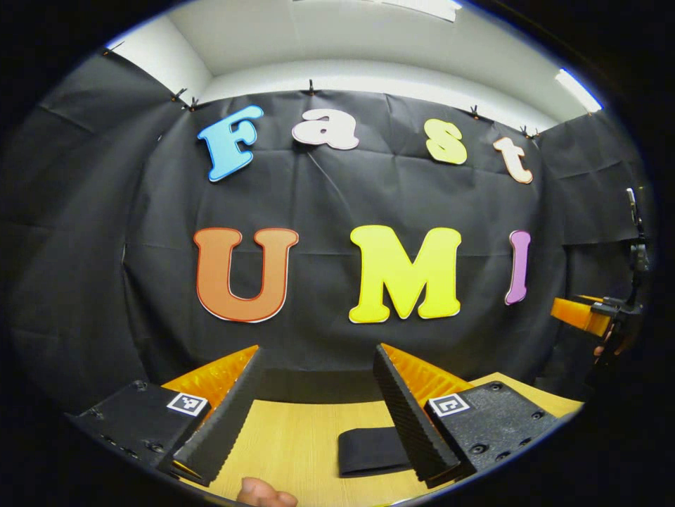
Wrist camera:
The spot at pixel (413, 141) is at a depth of 68.8 cm.
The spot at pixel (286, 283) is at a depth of 57.1 cm.
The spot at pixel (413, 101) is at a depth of 70.5 cm.
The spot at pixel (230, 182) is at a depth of 63.4 cm.
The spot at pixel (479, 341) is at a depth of 61.7 cm.
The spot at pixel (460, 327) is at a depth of 60.9 cm.
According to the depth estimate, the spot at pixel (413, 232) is 62.1 cm from the camera.
